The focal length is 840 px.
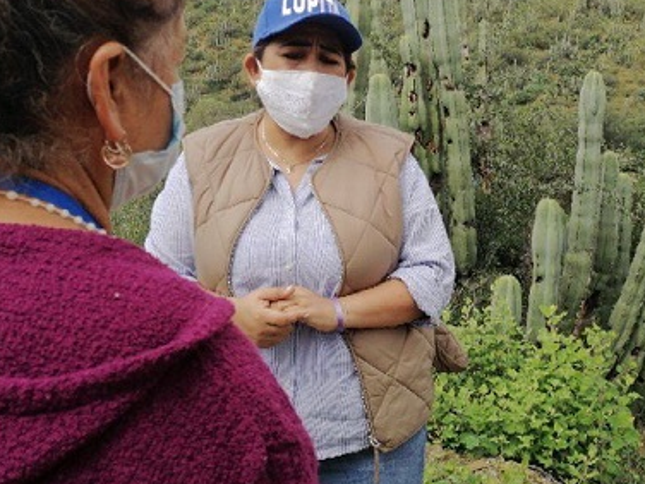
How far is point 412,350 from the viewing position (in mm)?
2094

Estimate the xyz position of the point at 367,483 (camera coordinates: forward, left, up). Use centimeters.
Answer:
(202, -11, -56)

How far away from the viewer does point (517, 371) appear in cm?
480

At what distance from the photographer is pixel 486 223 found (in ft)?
35.3

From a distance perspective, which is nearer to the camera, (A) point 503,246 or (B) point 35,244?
(B) point 35,244

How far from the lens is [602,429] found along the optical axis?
4605 mm

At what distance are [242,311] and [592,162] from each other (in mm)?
6538

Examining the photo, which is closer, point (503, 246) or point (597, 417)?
point (597, 417)

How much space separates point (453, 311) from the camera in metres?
8.10

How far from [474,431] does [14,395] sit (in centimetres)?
406

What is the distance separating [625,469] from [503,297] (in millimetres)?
1473

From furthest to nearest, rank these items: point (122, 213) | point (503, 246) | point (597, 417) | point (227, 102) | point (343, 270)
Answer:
point (227, 102) > point (122, 213) > point (503, 246) > point (597, 417) > point (343, 270)

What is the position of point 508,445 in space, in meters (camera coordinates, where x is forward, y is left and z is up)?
(4.49, -0.99, -1.07)

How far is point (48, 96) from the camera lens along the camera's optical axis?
85 cm

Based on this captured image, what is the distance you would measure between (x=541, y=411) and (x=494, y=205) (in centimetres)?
664

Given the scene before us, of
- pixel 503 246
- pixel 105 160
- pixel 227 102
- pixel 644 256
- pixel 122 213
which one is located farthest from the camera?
pixel 227 102

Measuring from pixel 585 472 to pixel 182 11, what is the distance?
3870 mm

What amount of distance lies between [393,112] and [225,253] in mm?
4370

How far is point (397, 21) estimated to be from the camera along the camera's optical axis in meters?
28.3

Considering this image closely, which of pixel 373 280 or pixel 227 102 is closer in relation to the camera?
pixel 373 280

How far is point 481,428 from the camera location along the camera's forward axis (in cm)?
452

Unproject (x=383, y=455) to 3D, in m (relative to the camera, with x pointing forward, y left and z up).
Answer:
(2.04, -0.15, -0.50)

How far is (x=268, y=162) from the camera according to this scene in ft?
6.88
